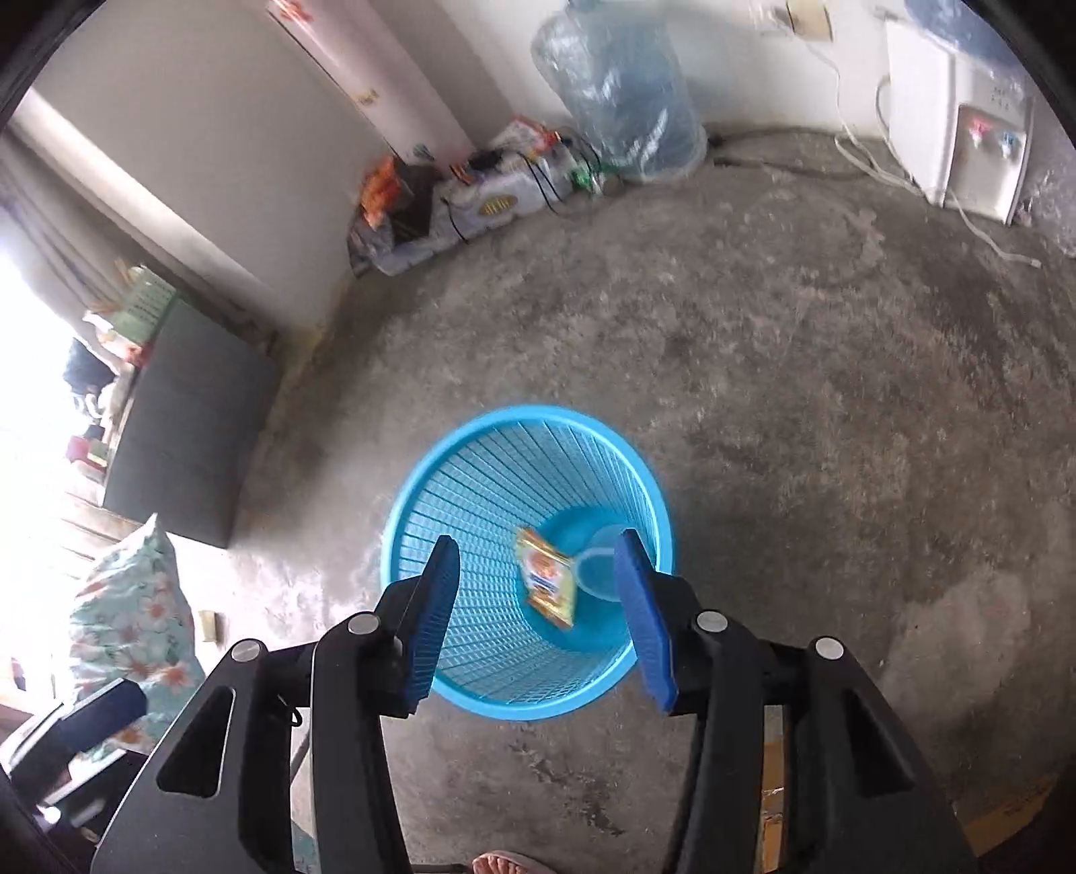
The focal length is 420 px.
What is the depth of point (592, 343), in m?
0.60
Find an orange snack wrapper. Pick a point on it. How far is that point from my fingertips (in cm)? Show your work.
Where the fingertips would meet: at (535, 558), depth ≈ 12.9 cm
Orange snack wrapper: at (549, 579), depth ≈ 43.9 cm
Ahead = object depth - fingertip depth = 43.9 - 12.9 = 31.0 cm
Right of the fingertips ≈ 1.7 cm
Down from the fingertips ≈ 11.2 cm
Distance = √(ahead² + right² + down²) = √(31.0² + 1.7² + 11.2²) = 33.0 cm
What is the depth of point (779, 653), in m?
0.07
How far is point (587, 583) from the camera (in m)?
0.45
